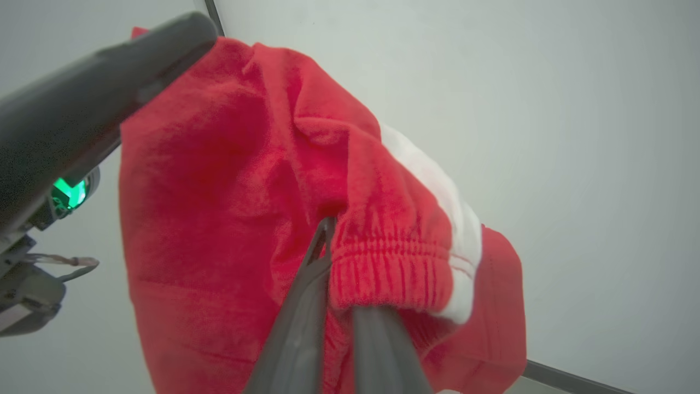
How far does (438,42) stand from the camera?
43.2cm

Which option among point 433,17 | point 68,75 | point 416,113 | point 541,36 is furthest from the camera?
point 416,113

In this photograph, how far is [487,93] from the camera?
1.375ft

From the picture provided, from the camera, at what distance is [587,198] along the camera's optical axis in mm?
391

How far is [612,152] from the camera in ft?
1.148

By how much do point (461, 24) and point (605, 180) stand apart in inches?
12.14

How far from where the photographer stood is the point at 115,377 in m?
0.594

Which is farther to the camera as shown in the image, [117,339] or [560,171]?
[117,339]

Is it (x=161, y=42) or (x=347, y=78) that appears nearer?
(x=161, y=42)

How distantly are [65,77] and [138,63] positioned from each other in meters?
0.017

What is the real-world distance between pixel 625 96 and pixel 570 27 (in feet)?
0.363

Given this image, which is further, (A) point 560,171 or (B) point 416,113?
(B) point 416,113

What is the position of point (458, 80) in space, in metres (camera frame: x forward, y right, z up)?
(0.438, 0.178, 0.222)

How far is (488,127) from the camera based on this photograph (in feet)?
1.446

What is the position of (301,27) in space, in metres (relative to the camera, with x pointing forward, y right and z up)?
(0.586, -0.106, 0.414)

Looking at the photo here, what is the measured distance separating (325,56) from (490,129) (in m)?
0.380

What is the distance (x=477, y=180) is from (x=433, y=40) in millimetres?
248

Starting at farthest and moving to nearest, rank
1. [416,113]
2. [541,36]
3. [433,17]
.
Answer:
[416,113] → [433,17] → [541,36]

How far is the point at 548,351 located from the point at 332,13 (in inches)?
31.86

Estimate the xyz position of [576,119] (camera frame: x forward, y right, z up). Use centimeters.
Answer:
(36.1, 31.2, 13.3)

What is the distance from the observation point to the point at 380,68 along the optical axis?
0.517 m

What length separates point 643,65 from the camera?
0.969 ft

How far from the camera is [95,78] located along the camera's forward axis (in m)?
0.066
